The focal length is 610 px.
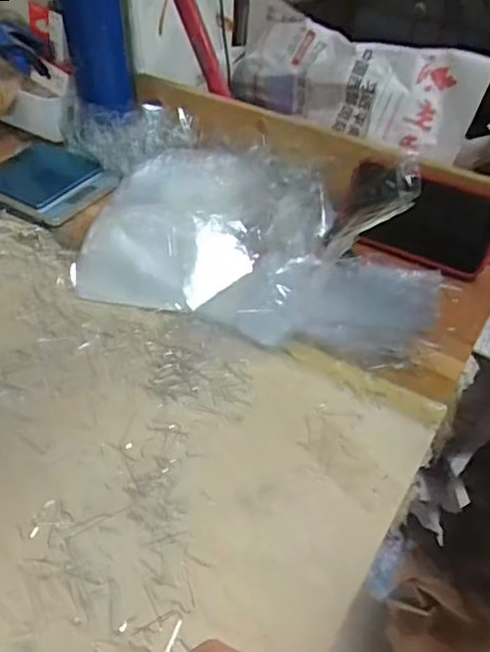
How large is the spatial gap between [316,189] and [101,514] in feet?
1.209

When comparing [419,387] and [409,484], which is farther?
[419,387]

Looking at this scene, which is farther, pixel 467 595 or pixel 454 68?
pixel 467 595

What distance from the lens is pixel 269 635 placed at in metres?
0.374

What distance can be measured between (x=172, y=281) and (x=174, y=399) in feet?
0.404

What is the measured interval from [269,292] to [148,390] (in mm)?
135

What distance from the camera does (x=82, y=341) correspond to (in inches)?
20.95

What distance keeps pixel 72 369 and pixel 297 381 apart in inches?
7.41

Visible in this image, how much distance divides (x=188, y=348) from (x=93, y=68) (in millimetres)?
363

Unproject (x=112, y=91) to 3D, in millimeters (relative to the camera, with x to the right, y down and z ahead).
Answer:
(-149, -264, 706)

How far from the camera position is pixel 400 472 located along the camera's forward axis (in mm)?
452

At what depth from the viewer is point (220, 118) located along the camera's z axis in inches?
26.54

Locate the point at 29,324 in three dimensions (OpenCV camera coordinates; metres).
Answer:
(-0.191, -0.001, 0.547)

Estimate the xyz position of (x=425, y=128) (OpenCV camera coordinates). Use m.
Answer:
(0.187, -0.204, 0.641)

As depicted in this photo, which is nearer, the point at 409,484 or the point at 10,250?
the point at 409,484

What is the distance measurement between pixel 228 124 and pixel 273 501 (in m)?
0.422

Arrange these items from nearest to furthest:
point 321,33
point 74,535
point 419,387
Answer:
point 74,535 → point 419,387 → point 321,33

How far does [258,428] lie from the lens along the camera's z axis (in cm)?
46.9

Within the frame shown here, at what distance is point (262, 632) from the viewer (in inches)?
14.78

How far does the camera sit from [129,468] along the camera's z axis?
0.451m

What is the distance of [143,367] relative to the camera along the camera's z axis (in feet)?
1.694

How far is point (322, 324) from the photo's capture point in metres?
0.543

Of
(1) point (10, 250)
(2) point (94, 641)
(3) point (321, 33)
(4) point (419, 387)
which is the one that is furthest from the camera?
(3) point (321, 33)
